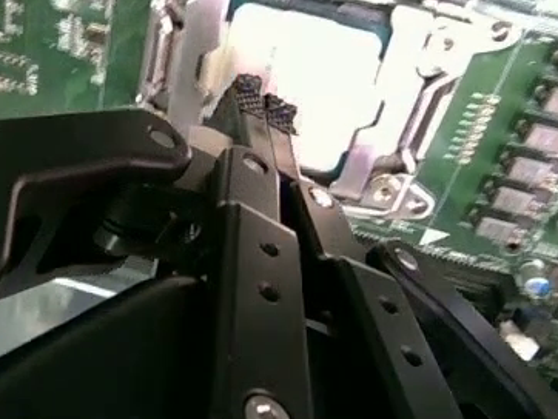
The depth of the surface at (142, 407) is 6.7 cm.
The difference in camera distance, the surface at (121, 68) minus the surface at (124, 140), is 7.0 cm.
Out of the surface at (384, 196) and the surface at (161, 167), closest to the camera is the surface at (161, 167).
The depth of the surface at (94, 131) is 10.1 cm.
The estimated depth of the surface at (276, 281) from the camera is 8.7 cm.
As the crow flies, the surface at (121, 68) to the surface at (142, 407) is 12.8 cm.
